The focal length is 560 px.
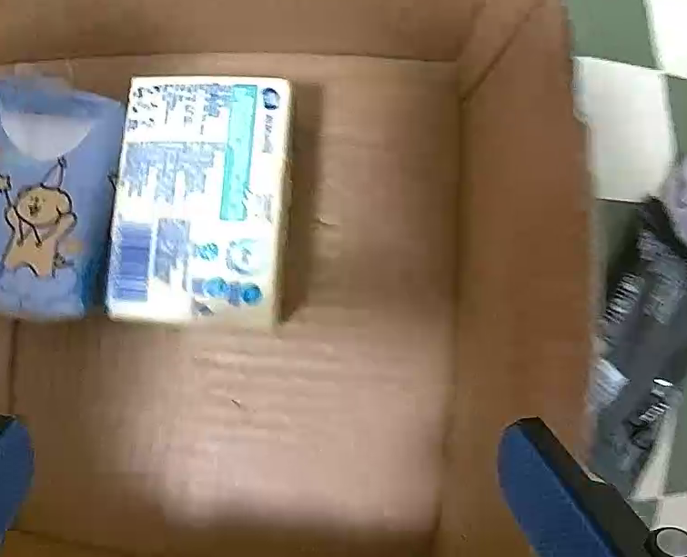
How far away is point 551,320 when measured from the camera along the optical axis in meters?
0.149

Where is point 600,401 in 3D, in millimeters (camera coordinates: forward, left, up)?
(226, -114, -54)

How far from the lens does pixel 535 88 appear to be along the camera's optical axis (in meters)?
0.158

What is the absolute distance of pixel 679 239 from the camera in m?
0.229

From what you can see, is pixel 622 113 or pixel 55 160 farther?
pixel 622 113

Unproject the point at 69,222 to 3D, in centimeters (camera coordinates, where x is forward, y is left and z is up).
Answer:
(20.2, 10.7, 2.2)

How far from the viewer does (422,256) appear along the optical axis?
234mm

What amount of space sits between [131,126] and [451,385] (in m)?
0.163

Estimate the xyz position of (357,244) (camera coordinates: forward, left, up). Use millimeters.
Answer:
(233, -6, 14)

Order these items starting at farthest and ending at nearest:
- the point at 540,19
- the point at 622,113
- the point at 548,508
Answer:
the point at 622,113
the point at 540,19
the point at 548,508

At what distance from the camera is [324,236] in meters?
0.233

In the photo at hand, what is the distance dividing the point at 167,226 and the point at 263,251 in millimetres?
34

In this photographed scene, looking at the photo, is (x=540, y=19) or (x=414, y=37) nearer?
(x=540, y=19)

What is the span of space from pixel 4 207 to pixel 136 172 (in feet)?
0.220

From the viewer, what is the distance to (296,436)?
227 mm

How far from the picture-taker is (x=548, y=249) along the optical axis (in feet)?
0.504

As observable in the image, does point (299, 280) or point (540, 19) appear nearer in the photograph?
point (540, 19)

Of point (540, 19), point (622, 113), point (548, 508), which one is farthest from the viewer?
point (622, 113)

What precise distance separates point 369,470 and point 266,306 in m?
0.090

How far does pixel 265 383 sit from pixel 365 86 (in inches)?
5.31

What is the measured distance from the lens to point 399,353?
231mm

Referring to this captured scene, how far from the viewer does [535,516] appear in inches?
3.65

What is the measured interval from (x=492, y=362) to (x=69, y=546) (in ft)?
0.652
